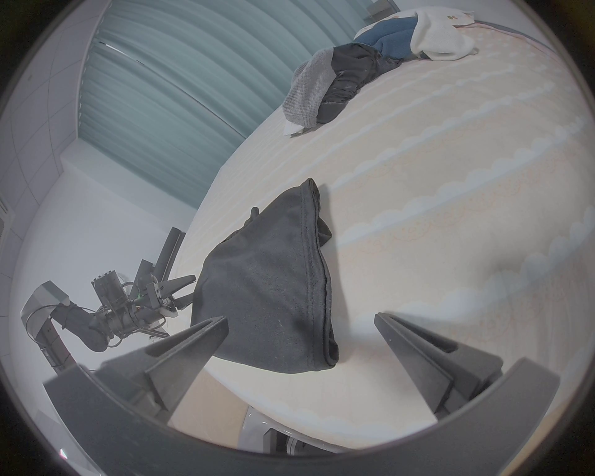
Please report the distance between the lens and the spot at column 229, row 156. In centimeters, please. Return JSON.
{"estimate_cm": 164.9}

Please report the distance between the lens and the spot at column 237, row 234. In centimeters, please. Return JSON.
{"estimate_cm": 25.2}

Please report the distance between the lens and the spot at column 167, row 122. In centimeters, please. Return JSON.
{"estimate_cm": 120.7}

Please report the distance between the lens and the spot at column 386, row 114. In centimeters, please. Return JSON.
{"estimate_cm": 17.6}

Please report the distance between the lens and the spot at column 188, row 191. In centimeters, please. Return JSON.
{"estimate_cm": 209.6}

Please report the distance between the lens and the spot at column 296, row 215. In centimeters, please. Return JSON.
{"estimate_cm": 17.5}

